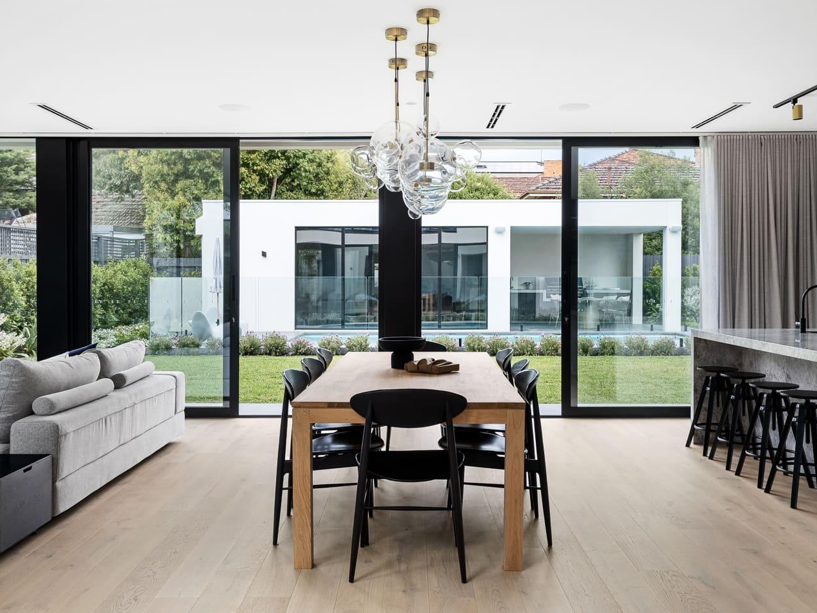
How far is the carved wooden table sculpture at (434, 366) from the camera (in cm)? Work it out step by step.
Edges: (404, 366), (459, 366)
Actual span ≈ 31.7 cm
Apparent span = 459 - 404 = 55 px
Focal length ≈ 690 px
Depth = focal length × actual span / apparent span = 690 × 31.7 / 55 = 397.7 cm
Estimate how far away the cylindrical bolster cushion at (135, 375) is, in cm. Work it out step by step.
Edges: (113, 383), (154, 366)
Actual span ≈ 30.8 cm
Apparent span = √((154 - 113)² + (383 - 366)²) = 44 px
Depth = focal length × actual span / apparent span = 690 × 30.8 / 44 = 483.0 cm
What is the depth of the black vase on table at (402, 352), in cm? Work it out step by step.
Edges: (378, 342), (425, 342)
Actual span ≈ 28.6 cm
Apparent span = 425 - 378 = 47 px
Depth = focal length × actual span / apparent span = 690 × 28.6 / 47 = 419.9 cm
